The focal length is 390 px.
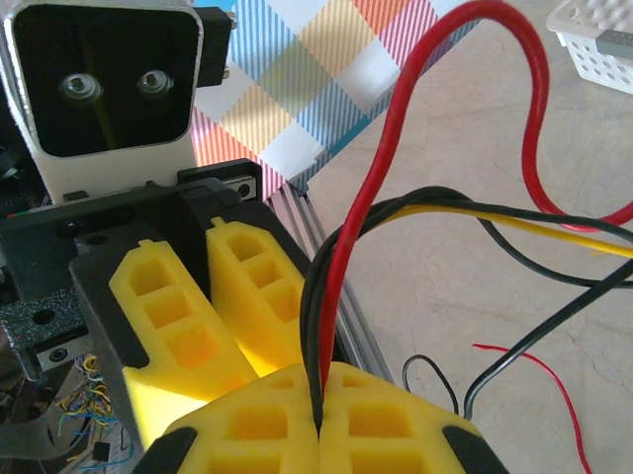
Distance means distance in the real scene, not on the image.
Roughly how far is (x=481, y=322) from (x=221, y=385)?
1.035ft

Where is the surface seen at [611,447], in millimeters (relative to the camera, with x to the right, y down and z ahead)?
(197, 138, 254)

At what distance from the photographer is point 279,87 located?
0.588 metres

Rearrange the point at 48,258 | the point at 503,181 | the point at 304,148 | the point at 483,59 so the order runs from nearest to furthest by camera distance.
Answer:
the point at 48,258, the point at 503,181, the point at 483,59, the point at 304,148

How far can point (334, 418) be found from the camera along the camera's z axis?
6.7 centimetres

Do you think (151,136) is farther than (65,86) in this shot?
Yes

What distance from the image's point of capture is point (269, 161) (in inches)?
26.16

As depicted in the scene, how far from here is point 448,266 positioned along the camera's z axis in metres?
0.398

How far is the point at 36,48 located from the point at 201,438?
8.5cm

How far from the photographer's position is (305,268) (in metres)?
0.122

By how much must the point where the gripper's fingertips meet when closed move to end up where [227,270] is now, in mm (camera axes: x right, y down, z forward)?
(-27, -26, 23)

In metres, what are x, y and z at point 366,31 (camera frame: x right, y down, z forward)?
(0.081, -0.307, 0.570)

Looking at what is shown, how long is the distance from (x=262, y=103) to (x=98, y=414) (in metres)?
0.601

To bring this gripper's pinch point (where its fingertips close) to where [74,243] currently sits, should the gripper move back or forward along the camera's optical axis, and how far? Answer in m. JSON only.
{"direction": "forward", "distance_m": 0.022}

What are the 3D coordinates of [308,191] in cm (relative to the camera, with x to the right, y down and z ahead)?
(-0.6, -8.0, 65.4)

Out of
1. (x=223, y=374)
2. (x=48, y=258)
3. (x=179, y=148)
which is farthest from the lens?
(x=179, y=148)

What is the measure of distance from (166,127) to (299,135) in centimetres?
54.9

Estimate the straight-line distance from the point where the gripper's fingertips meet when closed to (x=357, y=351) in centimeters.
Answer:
33.9

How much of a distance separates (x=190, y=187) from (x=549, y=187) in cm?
35.3

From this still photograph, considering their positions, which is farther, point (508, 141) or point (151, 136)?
point (508, 141)

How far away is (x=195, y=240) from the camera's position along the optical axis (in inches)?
5.09

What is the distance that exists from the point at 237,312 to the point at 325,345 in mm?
47

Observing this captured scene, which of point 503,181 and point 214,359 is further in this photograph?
point 503,181

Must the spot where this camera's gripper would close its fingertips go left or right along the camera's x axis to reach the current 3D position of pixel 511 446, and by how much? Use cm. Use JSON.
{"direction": "right", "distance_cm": 14.9}

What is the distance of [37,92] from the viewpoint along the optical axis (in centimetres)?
8.8

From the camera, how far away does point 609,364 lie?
0.274 m

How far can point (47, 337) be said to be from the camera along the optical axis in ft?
0.408
